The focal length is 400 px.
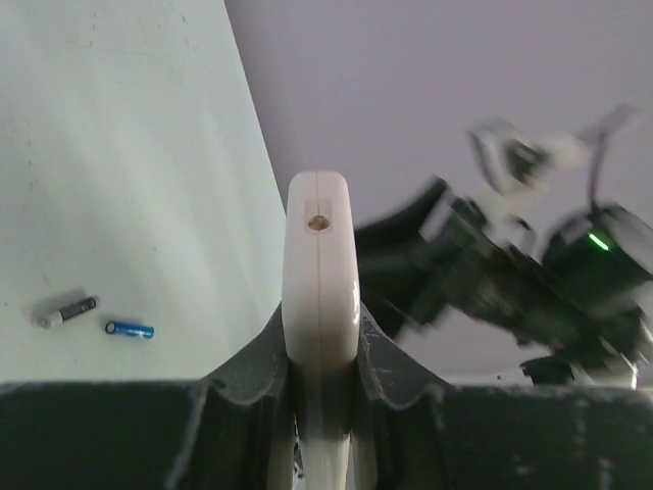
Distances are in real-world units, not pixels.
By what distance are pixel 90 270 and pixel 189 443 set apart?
0.312 metres

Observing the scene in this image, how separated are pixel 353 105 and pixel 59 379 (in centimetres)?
62.1

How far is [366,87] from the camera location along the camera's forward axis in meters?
0.712

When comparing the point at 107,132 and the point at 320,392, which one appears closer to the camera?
the point at 320,392

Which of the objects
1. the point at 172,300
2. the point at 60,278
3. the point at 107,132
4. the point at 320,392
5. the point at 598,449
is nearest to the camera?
the point at 598,449

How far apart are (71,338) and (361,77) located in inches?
24.26

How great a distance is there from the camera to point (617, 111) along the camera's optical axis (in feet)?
2.083

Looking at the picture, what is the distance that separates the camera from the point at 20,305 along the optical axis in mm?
243

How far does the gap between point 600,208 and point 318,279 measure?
24.9cm

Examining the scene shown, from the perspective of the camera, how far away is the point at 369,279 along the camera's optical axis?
27.5cm

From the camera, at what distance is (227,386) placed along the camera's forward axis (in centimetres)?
7.8

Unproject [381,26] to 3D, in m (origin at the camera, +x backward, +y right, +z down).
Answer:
(-0.677, 0.087, -0.380)

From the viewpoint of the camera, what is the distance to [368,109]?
2.370 feet

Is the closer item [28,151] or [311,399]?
[311,399]

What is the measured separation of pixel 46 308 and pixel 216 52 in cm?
46.2

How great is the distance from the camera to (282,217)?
2.383 ft

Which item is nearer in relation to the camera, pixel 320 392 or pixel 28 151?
pixel 320 392

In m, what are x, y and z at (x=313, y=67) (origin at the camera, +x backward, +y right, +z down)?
(-0.719, -0.030, -0.326)

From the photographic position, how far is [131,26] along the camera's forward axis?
1.311 ft

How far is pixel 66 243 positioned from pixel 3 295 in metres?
0.058

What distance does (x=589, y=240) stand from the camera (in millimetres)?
254

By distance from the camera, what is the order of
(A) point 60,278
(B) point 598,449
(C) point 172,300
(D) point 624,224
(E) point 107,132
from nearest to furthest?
(B) point 598,449 → (D) point 624,224 → (A) point 60,278 → (E) point 107,132 → (C) point 172,300

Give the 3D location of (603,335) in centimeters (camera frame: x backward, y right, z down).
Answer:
(-29.5, 20.4, 6.5)
